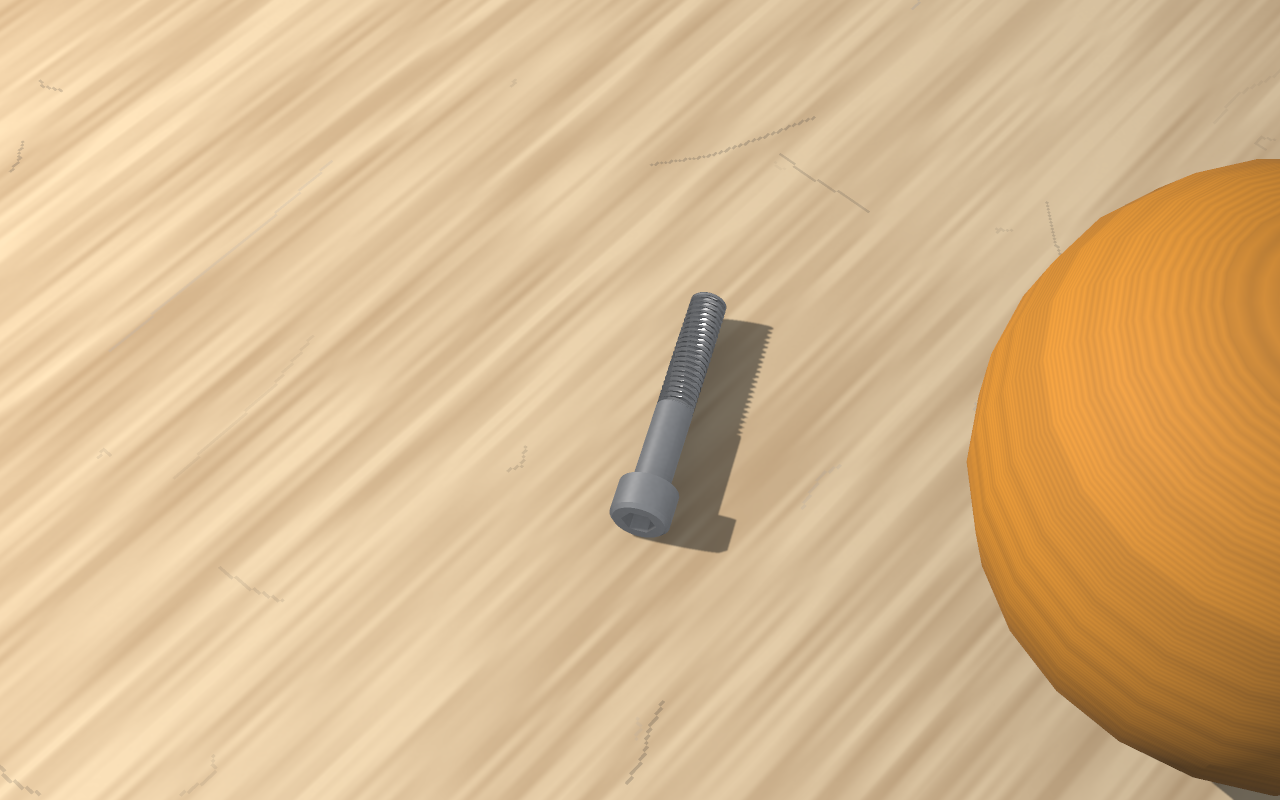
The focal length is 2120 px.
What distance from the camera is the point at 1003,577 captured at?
0.274m

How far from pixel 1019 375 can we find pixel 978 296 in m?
0.076

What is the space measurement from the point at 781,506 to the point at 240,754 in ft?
0.287

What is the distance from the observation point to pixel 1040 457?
0.261 metres

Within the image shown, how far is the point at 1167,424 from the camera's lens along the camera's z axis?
0.248 m

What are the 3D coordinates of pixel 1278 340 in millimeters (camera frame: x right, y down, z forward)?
(74, -7, 247)

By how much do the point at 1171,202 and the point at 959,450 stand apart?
0.069 meters

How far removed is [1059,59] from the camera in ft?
1.216

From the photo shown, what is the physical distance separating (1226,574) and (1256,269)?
0.037 metres

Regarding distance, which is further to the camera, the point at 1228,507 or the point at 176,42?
the point at 176,42

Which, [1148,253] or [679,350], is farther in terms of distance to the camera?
[679,350]

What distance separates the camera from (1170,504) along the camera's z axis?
24.7 cm

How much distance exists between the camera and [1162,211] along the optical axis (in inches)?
10.56

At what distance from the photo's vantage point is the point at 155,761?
0.295 metres

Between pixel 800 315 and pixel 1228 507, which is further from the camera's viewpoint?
pixel 800 315

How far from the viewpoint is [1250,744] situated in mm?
257

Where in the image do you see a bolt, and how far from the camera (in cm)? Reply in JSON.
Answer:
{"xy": [669, 425], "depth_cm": 31.9}

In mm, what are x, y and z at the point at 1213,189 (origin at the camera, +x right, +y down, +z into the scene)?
(72, -27, 267)
